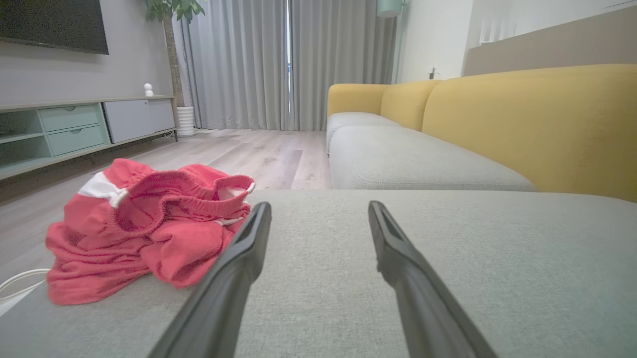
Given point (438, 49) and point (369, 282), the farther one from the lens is point (438, 49).
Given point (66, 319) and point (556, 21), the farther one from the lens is point (556, 21).
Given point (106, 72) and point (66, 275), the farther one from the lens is point (106, 72).
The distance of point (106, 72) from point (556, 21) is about three hundred thirty-five centimetres.
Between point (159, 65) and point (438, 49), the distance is three hundred three centimetres.
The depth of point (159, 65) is two hundred eighty-one centimetres.
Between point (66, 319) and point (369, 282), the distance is twenty-nine centimetres.
